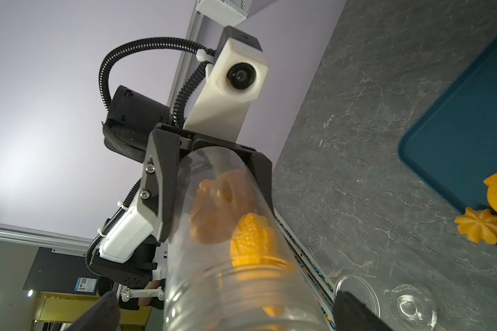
Input: how far do my fingers have to go to hit the blue tray at (x=482, y=126), each way
I need it in millimeters. Just the number. Count left and down and forward as positive.
Output: -344, -11, 242
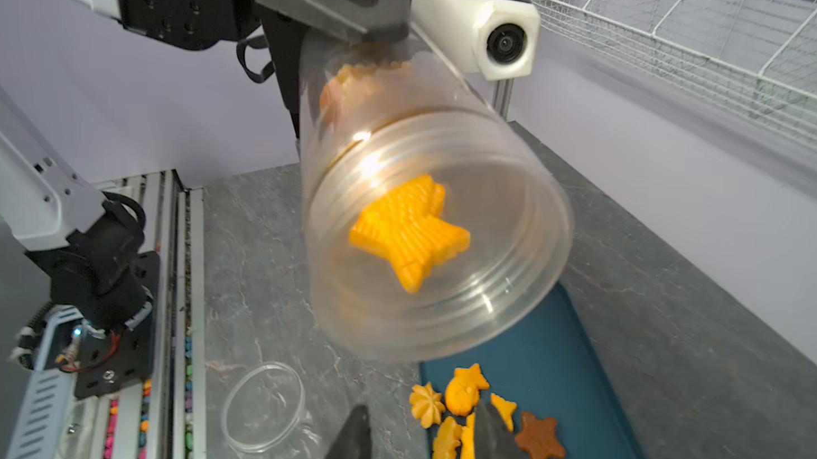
Input: how far do my fingers have to go to hit the brown star at (x=537, y=440), each way
I need it in millimeters. Just the number. Use signs: + is left and down and forward.
Output: -117, 272, 184
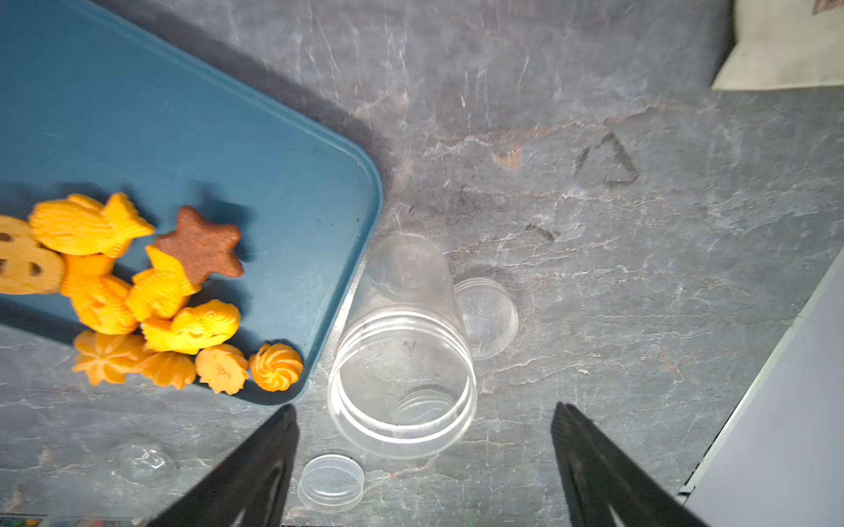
Input: how far do my fingers have to go to hit the brown star at (x=200, y=244), each way
I need it in millimeters. Just the number. Count left and down and forward as positive.
Output: 152, -6, 117
